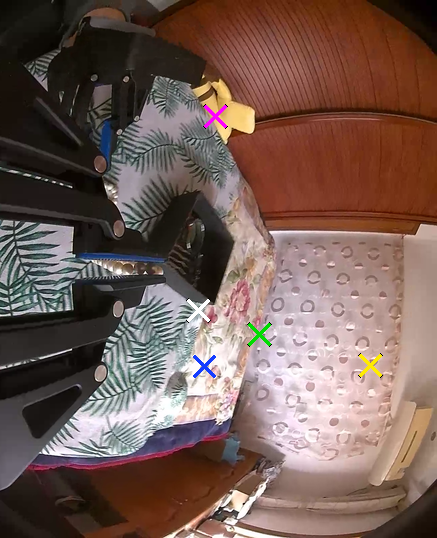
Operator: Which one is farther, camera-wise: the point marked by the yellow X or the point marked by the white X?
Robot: point marked by the yellow X
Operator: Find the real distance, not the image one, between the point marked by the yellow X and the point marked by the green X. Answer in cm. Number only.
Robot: 121.2
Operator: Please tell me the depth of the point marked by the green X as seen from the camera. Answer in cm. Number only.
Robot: 203.5
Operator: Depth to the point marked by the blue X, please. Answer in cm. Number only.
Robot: 90.5
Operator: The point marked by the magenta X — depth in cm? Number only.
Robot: 58.5
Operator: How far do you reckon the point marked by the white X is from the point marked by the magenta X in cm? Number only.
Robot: 74.0
